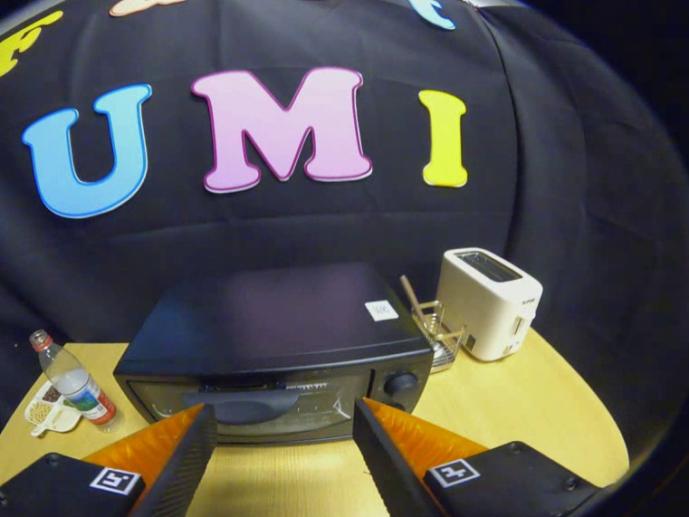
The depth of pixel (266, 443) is 0.301 m.
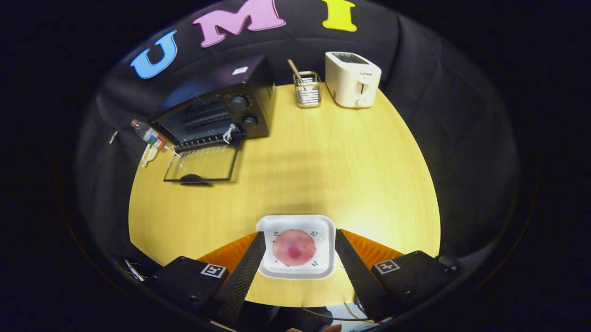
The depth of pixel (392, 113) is 0.374 m.
